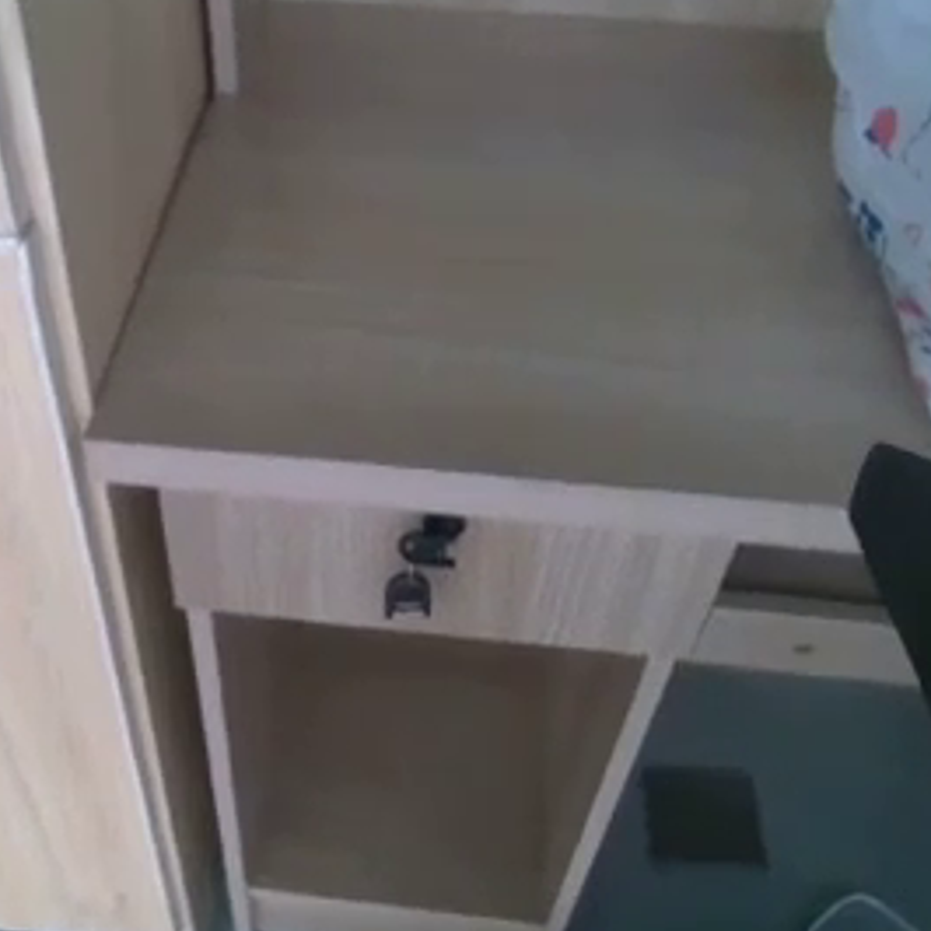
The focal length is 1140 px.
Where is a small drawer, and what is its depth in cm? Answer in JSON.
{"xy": [551, 586], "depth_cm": 60.4}
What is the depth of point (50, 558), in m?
0.63
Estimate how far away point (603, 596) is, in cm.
60.4
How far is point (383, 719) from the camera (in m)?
1.13
